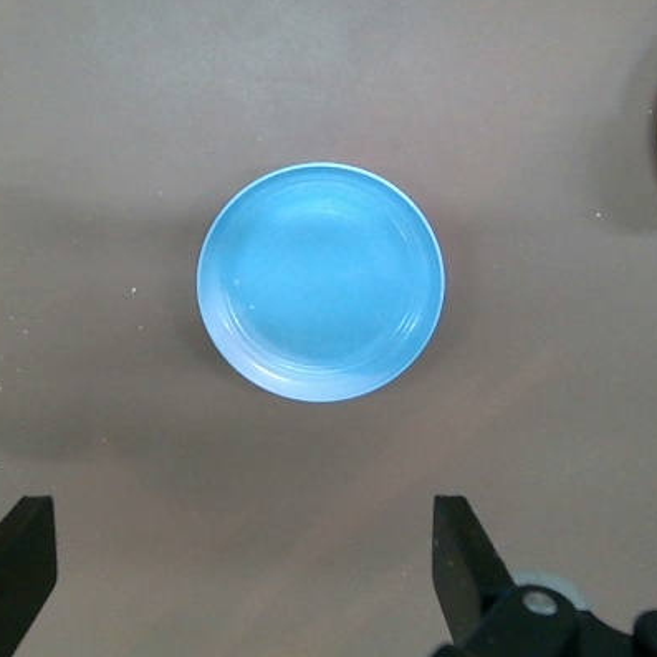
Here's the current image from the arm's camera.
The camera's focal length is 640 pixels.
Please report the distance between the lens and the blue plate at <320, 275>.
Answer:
That's 0.531 m.
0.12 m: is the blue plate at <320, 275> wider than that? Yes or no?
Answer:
Yes
